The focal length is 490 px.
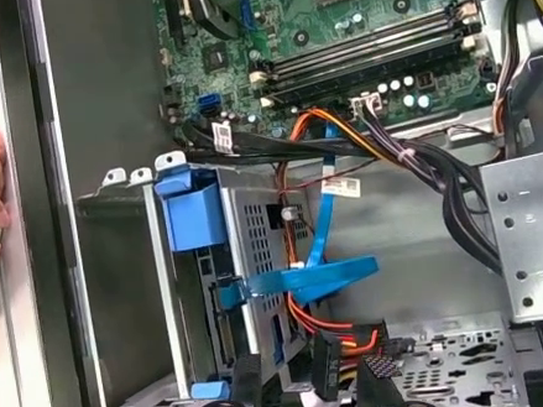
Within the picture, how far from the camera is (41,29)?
0.849 feet

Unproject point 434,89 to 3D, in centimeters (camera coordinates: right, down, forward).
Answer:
(11.1, -7.8, 32.9)

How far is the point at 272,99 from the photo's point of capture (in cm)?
34.9

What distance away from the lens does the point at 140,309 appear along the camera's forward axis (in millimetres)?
316

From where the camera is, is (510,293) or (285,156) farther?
(285,156)

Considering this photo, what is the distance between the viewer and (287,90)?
1.100 ft

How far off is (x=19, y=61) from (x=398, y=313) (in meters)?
0.294

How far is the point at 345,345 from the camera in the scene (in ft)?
0.722

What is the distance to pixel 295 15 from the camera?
14.44 inches

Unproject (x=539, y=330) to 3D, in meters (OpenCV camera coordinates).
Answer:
(0.111, 0.053, 0.200)

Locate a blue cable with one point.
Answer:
(319, 281)

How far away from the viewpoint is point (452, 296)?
1.141ft

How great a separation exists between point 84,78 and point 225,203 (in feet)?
0.422

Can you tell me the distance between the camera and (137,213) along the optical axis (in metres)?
0.342

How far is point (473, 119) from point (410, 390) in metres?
0.183

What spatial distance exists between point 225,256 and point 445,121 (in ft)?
0.623

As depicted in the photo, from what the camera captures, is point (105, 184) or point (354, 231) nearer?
point (105, 184)
